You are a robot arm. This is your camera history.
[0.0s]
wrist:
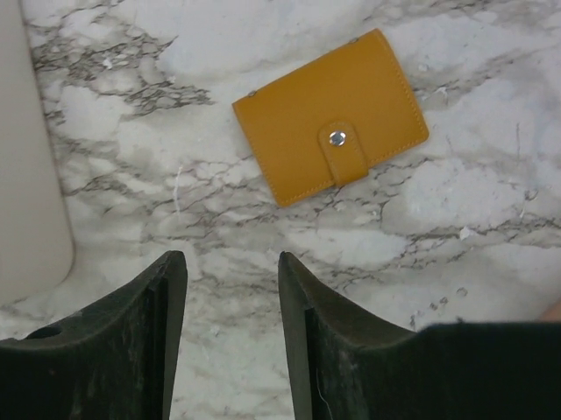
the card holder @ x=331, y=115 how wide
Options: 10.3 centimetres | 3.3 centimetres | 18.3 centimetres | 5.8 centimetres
10.3 centimetres
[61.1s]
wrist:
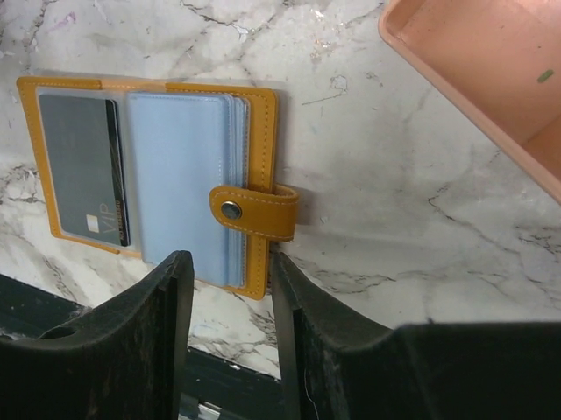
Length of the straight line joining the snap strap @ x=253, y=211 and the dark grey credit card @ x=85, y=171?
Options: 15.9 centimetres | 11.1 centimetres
11.1 centimetres
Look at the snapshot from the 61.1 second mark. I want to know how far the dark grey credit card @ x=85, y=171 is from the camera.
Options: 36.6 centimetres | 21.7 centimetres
21.7 centimetres
